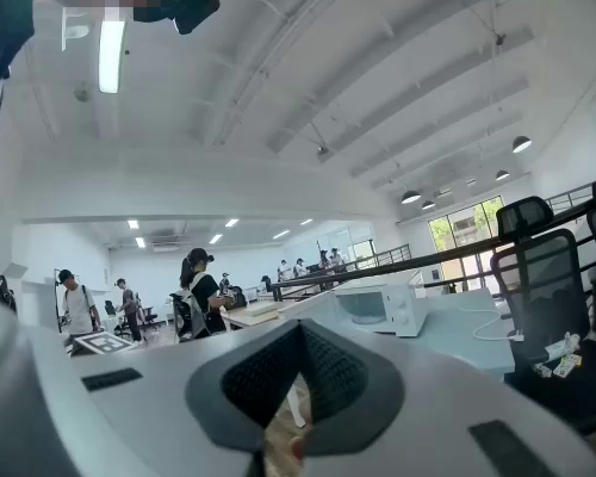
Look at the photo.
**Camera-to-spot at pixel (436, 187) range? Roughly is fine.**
5.5m

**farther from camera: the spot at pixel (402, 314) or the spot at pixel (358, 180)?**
the spot at pixel (358, 180)

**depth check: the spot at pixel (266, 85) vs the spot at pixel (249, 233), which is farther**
the spot at pixel (249, 233)

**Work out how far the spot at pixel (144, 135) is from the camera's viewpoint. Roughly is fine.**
2.1m

